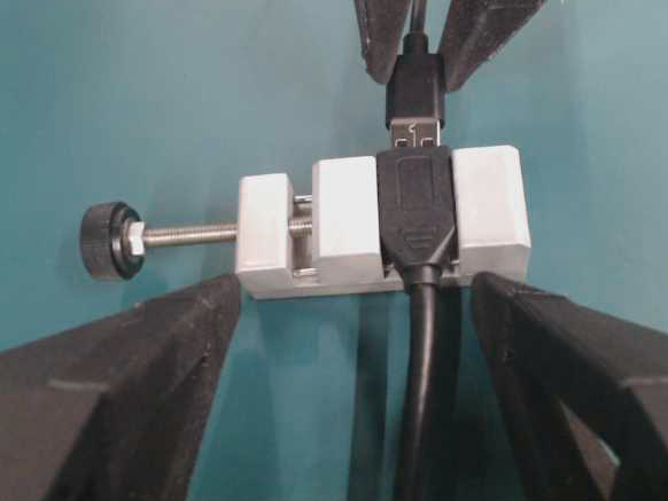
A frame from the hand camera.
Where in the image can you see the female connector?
[422, 209]
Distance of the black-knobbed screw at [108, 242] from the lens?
16.4cm
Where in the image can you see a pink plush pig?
No pink plush pig in this image
